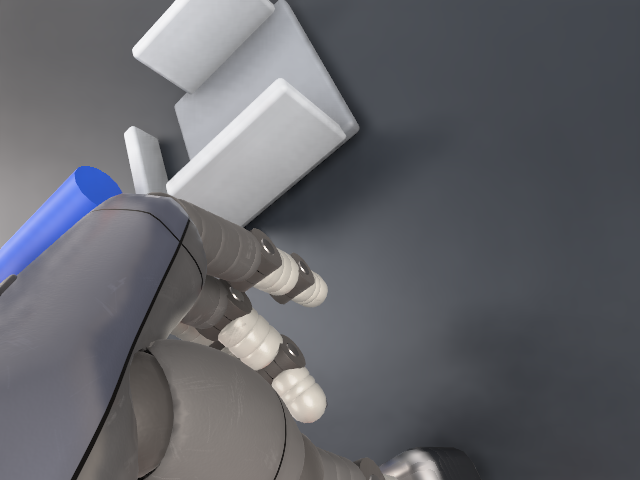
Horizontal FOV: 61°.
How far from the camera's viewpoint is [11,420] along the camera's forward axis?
71 mm

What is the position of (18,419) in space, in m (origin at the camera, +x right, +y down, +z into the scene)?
(-0.040, 0.024, 0.071)

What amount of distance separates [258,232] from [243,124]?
3.75 inches

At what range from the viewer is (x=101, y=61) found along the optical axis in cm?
51.0

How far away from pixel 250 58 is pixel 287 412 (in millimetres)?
288

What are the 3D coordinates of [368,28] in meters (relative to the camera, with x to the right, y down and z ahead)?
(0.028, -0.122, 0.314)

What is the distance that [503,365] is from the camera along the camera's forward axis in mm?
213

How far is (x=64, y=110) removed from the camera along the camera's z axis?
525 mm

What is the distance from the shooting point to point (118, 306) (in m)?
0.097

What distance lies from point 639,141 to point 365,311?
13.3cm

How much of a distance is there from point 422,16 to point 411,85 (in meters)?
0.042

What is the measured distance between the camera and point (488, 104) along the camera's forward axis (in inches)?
9.93

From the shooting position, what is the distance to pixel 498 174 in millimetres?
239

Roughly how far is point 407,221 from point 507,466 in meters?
0.113

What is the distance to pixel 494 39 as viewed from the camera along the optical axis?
0.261 meters

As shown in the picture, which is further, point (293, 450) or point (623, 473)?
point (623, 473)

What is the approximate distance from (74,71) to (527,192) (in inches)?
18.79

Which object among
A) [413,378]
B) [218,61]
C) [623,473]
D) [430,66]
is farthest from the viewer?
[218,61]

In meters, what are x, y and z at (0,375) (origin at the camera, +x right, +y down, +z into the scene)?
(-0.043, 0.018, 0.074)

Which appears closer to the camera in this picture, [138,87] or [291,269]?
[291,269]

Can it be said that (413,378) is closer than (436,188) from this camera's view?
Yes

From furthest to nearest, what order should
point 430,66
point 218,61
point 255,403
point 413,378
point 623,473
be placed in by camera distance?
point 218,61 > point 430,66 > point 413,378 > point 623,473 > point 255,403

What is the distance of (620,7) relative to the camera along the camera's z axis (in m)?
0.229
